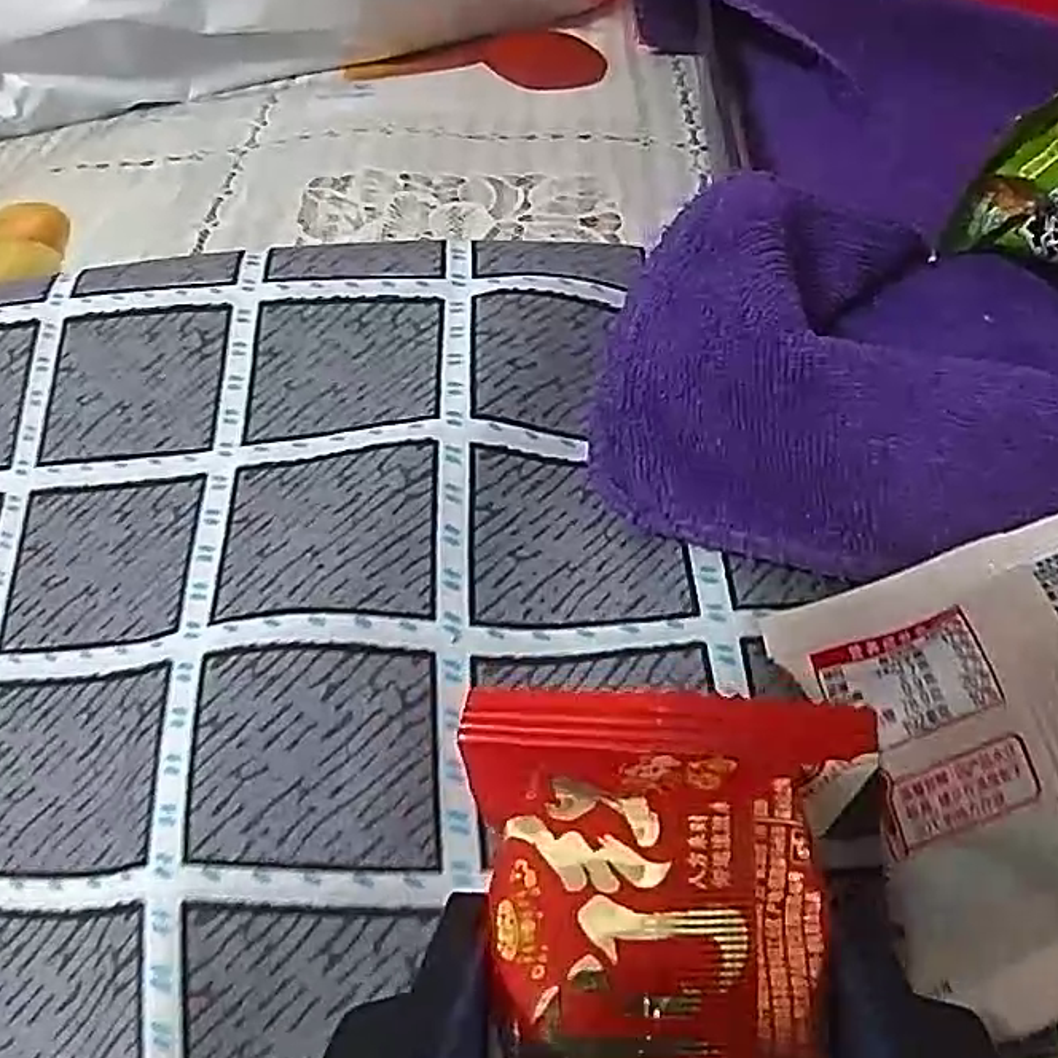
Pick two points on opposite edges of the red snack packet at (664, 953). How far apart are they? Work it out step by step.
Actual size: about 3.8 cm
Opposite edges: (489, 953), (824, 953)
Size in the image = 824 - 489 = 335 px
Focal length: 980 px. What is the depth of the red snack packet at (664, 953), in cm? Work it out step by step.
Distance from the camera = focal length * actual size / size in the image = 980 * 3.8 / 335 = 11.1 cm
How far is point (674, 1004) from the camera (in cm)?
10.5
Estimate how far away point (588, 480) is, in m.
0.165
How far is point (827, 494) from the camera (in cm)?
14.8
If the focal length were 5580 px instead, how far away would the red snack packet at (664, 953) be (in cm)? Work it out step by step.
Distance from the camera = focal length * actual size / size in the image = 5580 * 3.8 / 335 = 63.3 cm
